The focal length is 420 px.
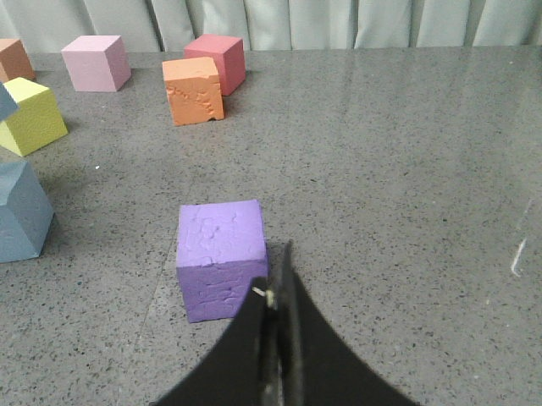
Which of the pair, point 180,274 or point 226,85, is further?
point 226,85

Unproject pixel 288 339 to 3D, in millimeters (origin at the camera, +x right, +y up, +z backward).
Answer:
(4, -29, -84)

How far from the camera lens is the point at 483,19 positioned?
0.657 metres

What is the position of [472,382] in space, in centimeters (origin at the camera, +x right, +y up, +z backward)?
(12.5, -11.7, -25.9)

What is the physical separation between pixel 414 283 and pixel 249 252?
0.444 feet

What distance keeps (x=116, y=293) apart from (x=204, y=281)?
0.302 feet

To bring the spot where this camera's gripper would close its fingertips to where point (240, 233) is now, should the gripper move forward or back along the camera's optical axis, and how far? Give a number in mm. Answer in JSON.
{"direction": "forward", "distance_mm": 168}

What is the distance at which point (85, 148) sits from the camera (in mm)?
485

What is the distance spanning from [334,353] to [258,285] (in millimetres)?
34

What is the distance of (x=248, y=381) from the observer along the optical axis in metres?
0.068

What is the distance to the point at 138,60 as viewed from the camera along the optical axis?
2.267 ft

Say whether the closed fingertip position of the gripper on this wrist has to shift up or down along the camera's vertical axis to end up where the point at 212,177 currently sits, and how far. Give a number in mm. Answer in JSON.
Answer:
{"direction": "up", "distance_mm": 49}

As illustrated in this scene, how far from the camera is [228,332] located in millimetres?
84

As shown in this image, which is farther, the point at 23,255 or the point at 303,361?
the point at 23,255

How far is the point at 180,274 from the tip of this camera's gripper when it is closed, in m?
0.163

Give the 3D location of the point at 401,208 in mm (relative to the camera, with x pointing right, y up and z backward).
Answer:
(123, -14, -385)

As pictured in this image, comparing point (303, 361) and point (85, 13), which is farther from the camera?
point (85, 13)

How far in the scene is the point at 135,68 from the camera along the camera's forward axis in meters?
0.663

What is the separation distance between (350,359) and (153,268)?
11.40 inches

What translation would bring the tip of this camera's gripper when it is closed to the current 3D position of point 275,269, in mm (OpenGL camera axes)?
(3, -29, -218)

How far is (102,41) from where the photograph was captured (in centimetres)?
58.8

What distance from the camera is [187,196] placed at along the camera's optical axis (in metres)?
0.410

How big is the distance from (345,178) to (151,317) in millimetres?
228

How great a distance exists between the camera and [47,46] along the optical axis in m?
0.731

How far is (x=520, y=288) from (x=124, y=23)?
0.667 m

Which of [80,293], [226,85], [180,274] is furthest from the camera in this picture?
[226,85]

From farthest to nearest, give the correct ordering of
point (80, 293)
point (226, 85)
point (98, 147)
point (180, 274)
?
point (226, 85) > point (98, 147) > point (80, 293) > point (180, 274)
